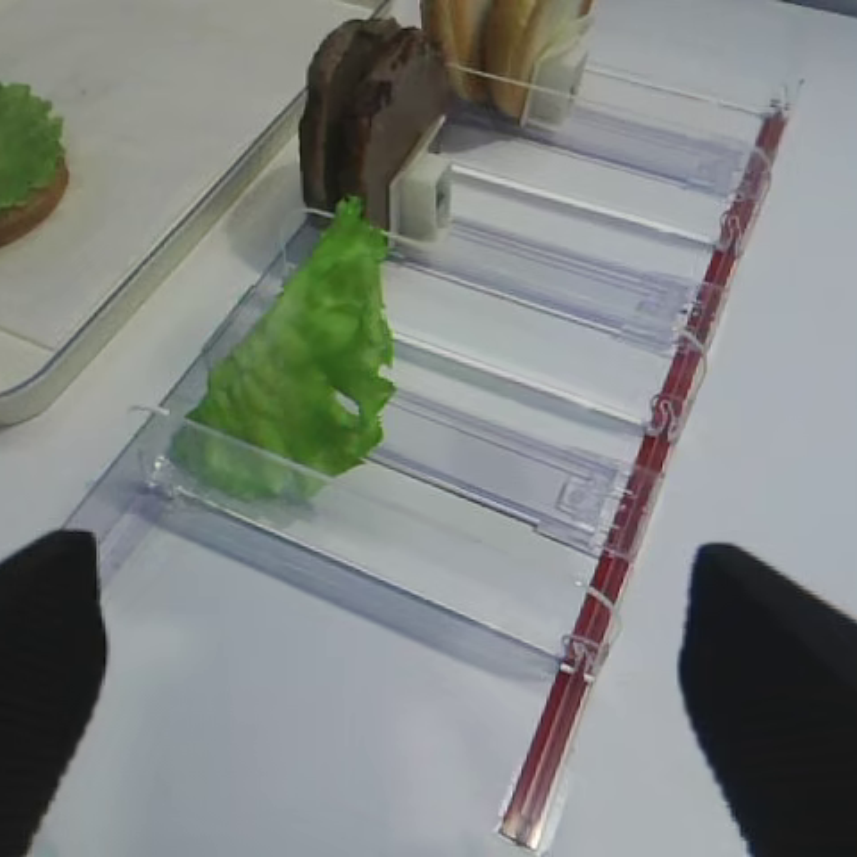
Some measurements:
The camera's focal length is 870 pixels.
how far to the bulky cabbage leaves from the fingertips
About 17.8 centimetres
